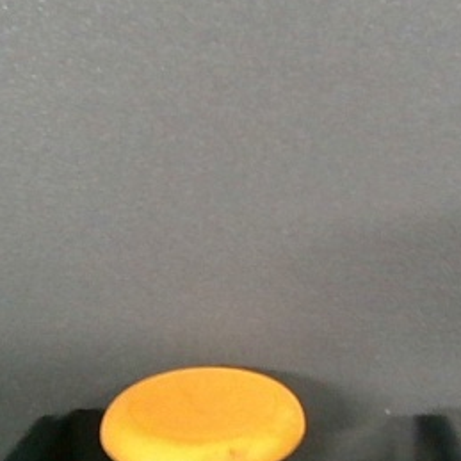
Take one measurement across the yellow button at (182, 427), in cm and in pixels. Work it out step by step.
True size ≈ 4.0 cm
Opposite edges: (102, 427), (303, 427)
Apparent size = 303 - 102 = 201 px
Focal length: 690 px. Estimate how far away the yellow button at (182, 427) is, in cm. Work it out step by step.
Distance = focal length * true size / apparent size = 690 * 4.0 / 201 = 13.7 cm
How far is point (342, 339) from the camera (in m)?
0.154
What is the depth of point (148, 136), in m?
0.149
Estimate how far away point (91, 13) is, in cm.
14.6
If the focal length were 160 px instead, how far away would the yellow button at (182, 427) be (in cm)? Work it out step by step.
Distance = focal length * true size / apparent size = 160 * 4.0 / 201 = 3.2 cm
